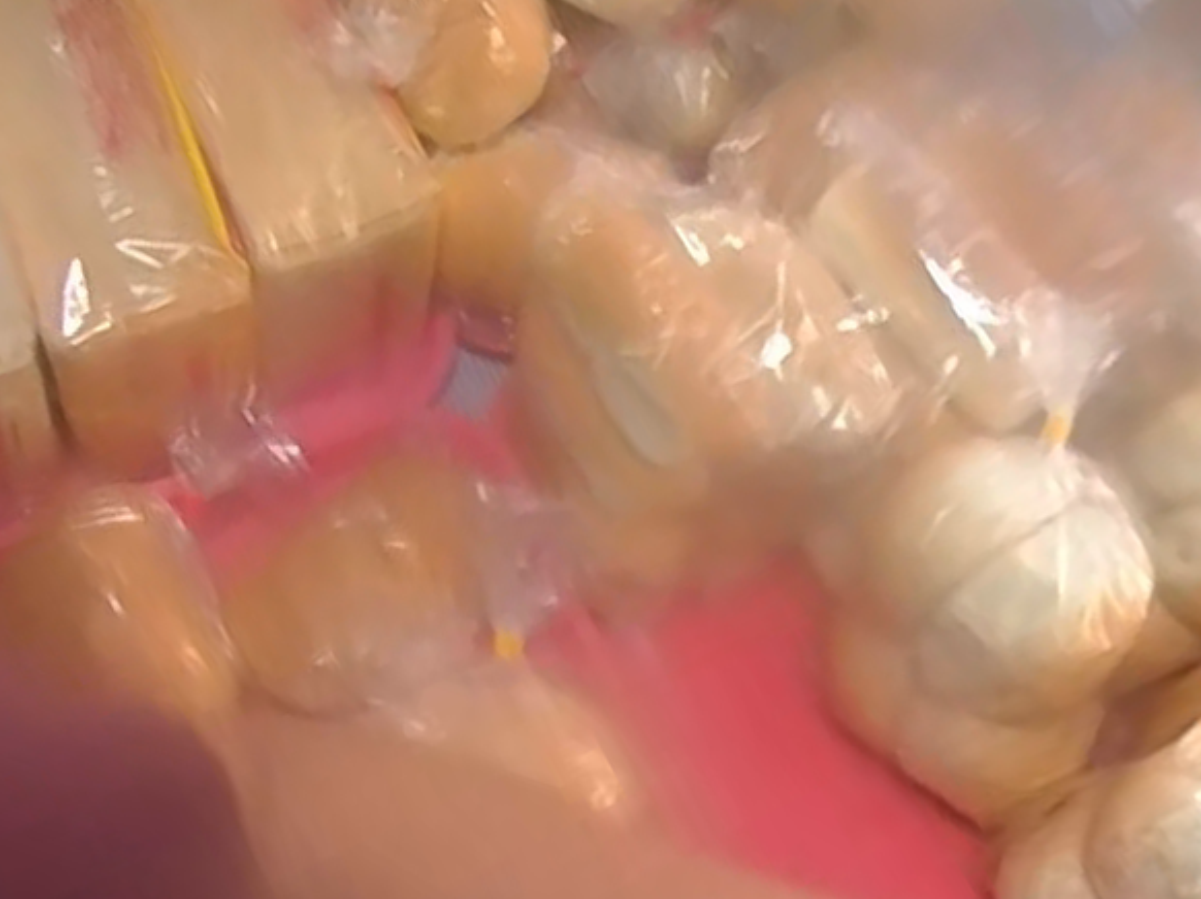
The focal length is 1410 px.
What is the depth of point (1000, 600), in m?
0.524
